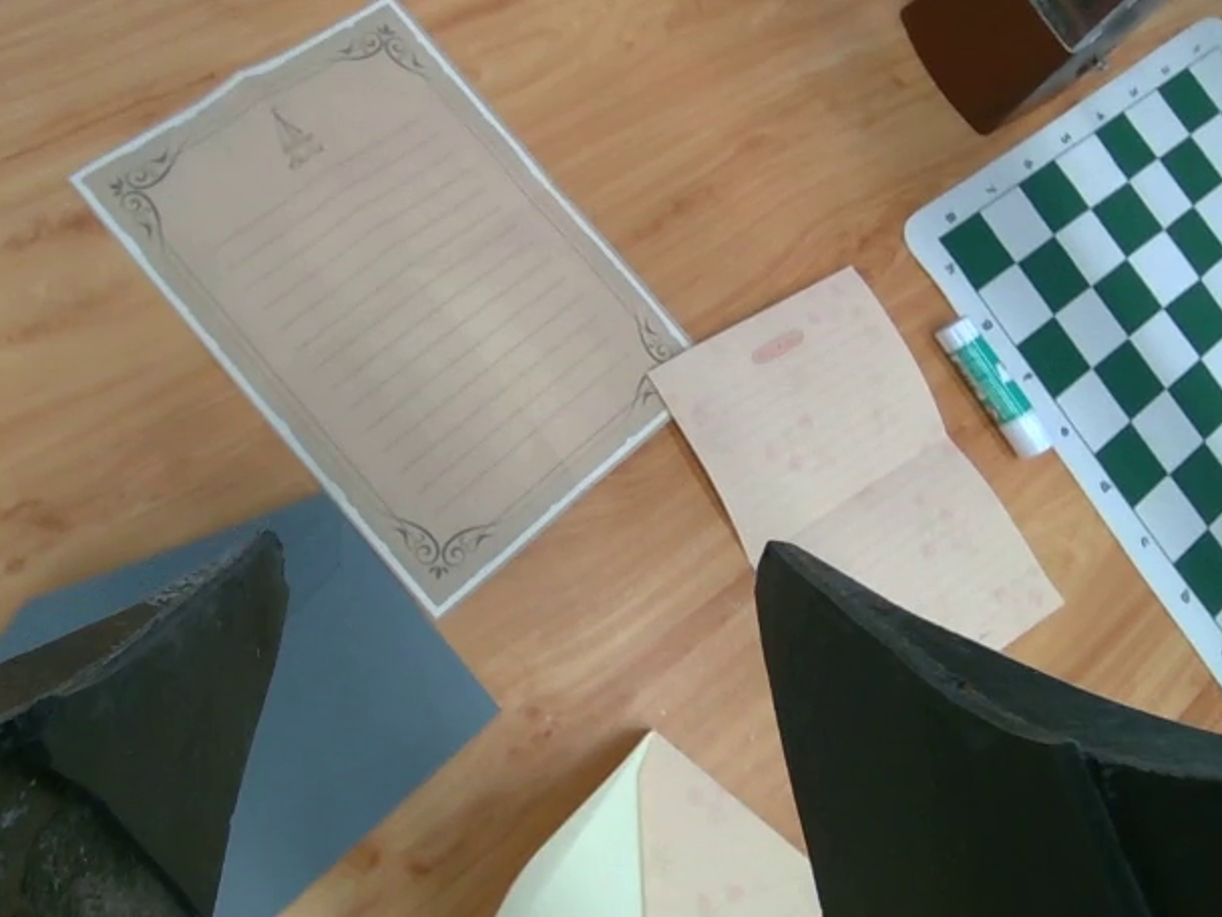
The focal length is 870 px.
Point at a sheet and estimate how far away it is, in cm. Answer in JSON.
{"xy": [439, 334], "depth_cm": 40.6}
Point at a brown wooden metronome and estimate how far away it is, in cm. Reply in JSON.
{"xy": [1017, 25], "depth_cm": 46.9}
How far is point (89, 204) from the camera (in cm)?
38.3
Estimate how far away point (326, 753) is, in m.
0.357
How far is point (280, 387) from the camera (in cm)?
38.4
